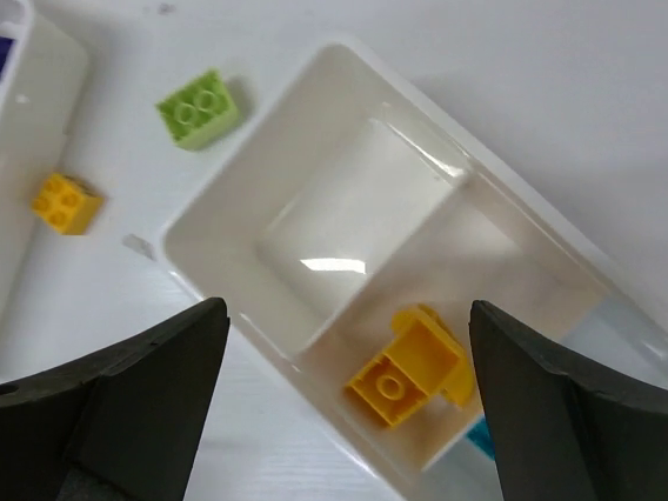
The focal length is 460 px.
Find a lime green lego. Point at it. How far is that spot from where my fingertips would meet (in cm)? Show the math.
Where the fingertips would meet: pixel (346, 310), depth ≈ 14.9 cm
Lime green lego: pixel (201, 112), depth ≈ 29.8 cm
Ahead = object depth - fingertip depth = 29.8 - 14.9 = 14.9 cm
Right of the fingertips ≈ -10.0 cm
Down from the fingertips ≈ -10.9 cm
Straight-line distance = sqrt(ahead^2 + right^2 + down^2) = sqrt(14.9^2 + (-10.0)^2 + (-10.9)^2) = 21.0 cm
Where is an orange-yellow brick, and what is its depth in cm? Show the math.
Position in the image: (65, 204)
Opposite edges: (52, 227), (79, 182)
Apparent size = sqrt((79 - 52)^2 + (227 - 182)^2) = 52 px
True size ≈ 3.6 cm
Distance = focal length * true size / apparent size = 460 * 3.6 / 52 = 31.8 cm
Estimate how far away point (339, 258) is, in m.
0.304
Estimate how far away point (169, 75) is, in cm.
32.1
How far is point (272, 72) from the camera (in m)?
0.310
